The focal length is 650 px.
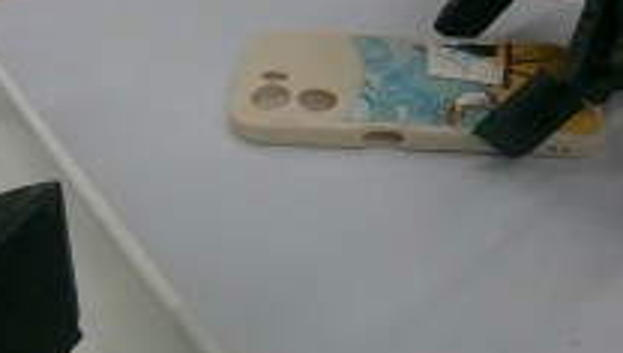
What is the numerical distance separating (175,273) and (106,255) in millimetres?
100

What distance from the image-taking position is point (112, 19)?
0.373m

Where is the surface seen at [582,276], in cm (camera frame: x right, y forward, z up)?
(10.0, 23.7, -3.7)

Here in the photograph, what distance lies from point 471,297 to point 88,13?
27.5 centimetres

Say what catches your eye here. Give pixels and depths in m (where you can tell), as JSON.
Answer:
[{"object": "bin", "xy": [67, 172]}, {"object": "case", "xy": [354, 91], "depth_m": 0.300}]

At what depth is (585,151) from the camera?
282 mm

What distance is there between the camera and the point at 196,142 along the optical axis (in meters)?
0.293

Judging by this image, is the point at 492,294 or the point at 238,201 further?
the point at 238,201

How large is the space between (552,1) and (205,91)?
0.220 metres

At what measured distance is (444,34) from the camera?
1.125 feet

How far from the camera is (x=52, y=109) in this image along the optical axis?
0.311 meters

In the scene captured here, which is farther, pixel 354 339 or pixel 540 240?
pixel 540 240

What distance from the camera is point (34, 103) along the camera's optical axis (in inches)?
12.42

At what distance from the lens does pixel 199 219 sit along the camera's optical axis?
0.258m

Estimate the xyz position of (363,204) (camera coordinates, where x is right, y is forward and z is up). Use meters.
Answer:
(0.021, 0.264, -0.011)

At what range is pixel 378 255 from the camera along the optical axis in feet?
0.801

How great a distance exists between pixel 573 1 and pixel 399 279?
246 mm
